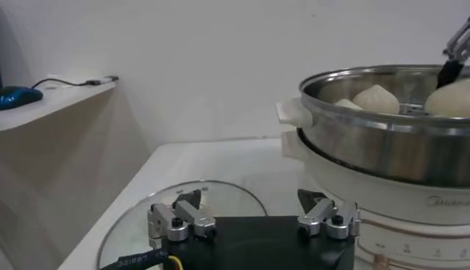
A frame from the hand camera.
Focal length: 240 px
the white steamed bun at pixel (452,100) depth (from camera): 13 inches
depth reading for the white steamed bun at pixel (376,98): 16 inches
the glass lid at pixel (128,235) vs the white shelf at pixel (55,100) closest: the glass lid
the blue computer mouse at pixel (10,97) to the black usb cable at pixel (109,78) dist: 9 inches
